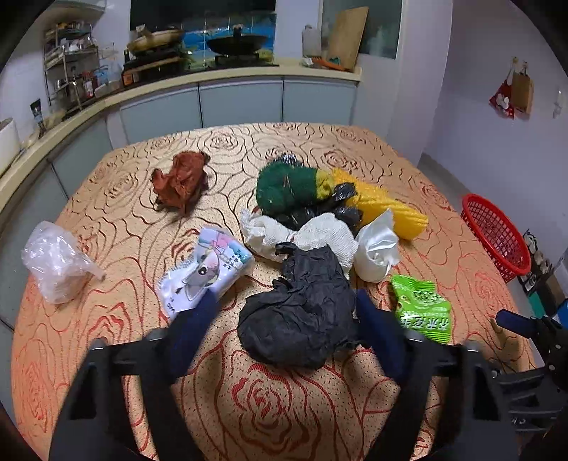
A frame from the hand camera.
Input: The crumpled black bag at column 298, row 319 and the surface at column 403, row 273: distance?
[1] 94 mm [2] 145 mm [3] 60 mm [4] 226 mm
Output: [2] 145 mm
Input: How much more depth does the kitchen counter at column 213, row 75 have than the green snack packet at column 422, row 309?
[1] 166 mm [2] 246 mm [3] 364 mm [4] 538 mm
Output: [4] 538 mm
Input: How far off is the printed packet at column 206, row 270 from whoever took this picture?
[1] 54 mm [2] 87 mm [3] 225 mm [4] 140 mm
Output: [4] 140 mm
Input: Guess how far the green scourer at column 288, row 188 is from the lens.
[1] 183 mm [2] 88 mm
Output: [1] 183 mm
Input: Does the surface at column 403, row 273 lie farther from the camera than the crumpled black bag at column 298, row 319?
[1] Yes [2] No
Output: [1] Yes
